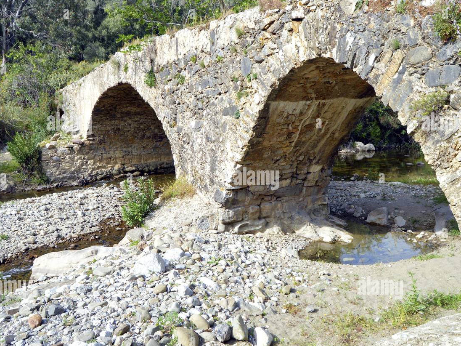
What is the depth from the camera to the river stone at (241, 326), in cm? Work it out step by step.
Edge pixels: (239, 314), (241, 341)
Actual span parallel to the image plane ≈ 23.3 cm
Span in the image = sqrt((241 - 239)^2 + (341 - 314)^2) = 27 px
Focal length ≈ 380 px
Distance = focal length * actual span / span in the image = 380 * 23.3 / 27 = 327.9 cm
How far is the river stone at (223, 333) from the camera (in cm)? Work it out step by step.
Edge pixels: (222, 323), (222, 342)
Actual span parallel to the image plane ≈ 16.7 cm
Span in the image = 342 - 323 = 19 px
Distance = focal length * actual span / span in the image = 380 * 16.7 / 19 = 334.0 cm
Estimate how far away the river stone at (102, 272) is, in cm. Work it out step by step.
Edge pixels: (92, 271), (112, 271)
Actual span parallel to the image plane ≈ 25.5 cm
Span in the image = 112 - 92 = 20 px
Distance = focal length * actual span / span in the image = 380 * 25.5 / 20 = 484.5 cm
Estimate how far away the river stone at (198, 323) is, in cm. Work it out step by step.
Edge pixels: (192, 314), (207, 330)
Actual span parallel to the image plane ≈ 19.4 cm
Span in the image = sqrt((207 - 192)^2 + (330 - 314)^2) = 22 px
Distance = focal length * actual span / span in the image = 380 * 19.4 / 22 = 335.1 cm
